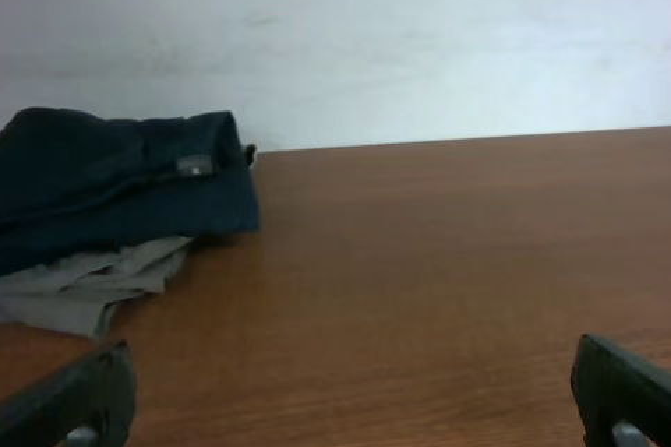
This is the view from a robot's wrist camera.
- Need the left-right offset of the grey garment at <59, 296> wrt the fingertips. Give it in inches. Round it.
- Left by 9 inches
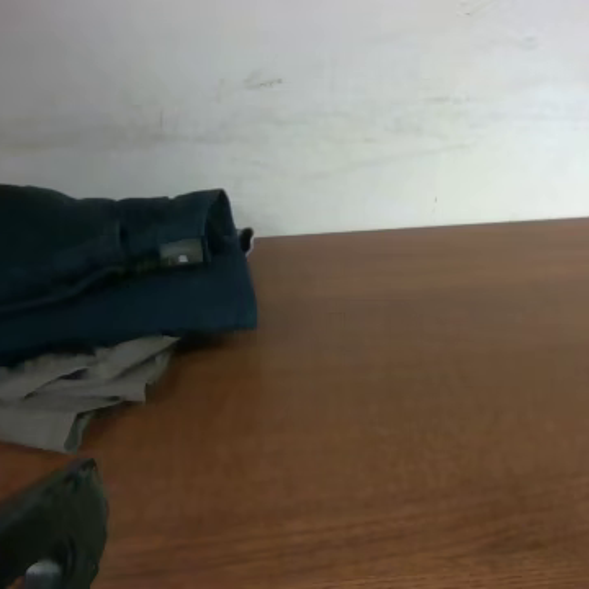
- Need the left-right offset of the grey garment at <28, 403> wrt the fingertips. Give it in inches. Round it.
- Left by 9 inches
